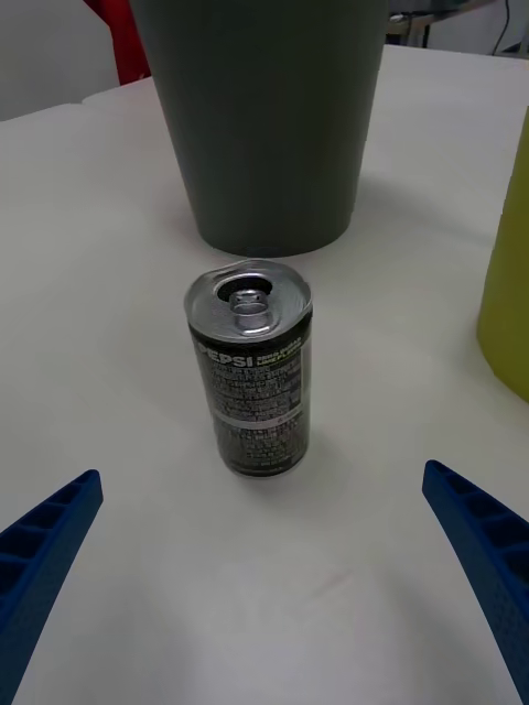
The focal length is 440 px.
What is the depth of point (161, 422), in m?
0.26
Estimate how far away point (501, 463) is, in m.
0.23
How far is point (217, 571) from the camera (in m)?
0.19
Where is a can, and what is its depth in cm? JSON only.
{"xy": [250, 364], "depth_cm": 16.5}
